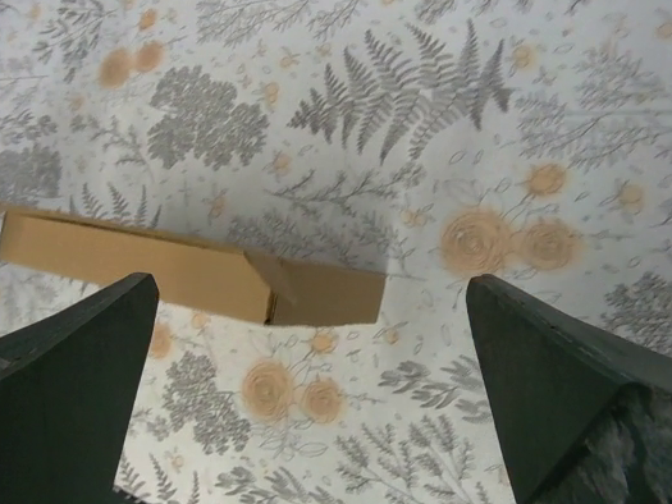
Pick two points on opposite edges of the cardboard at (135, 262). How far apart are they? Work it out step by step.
Real size ≈ 23.4 cm
Opposite edges: (0, 236), (378, 310)
Size in the image = √((378 - 0)² + (310 - 236)²) = 385 px
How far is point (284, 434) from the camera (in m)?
0.370
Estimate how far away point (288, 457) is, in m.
0.366
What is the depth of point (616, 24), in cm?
32.4
